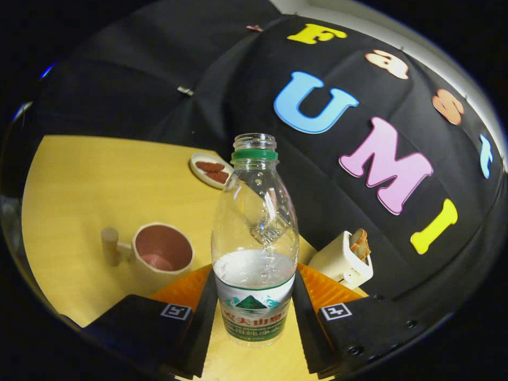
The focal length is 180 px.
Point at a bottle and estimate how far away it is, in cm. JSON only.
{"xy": [256, 223], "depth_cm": 10.1}
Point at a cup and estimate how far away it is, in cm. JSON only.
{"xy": [335, 260], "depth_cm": 32.0}
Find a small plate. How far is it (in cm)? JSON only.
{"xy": [208, 158], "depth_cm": 69.5}
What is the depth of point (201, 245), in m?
0.329
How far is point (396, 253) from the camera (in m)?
0.512
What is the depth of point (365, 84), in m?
0.479
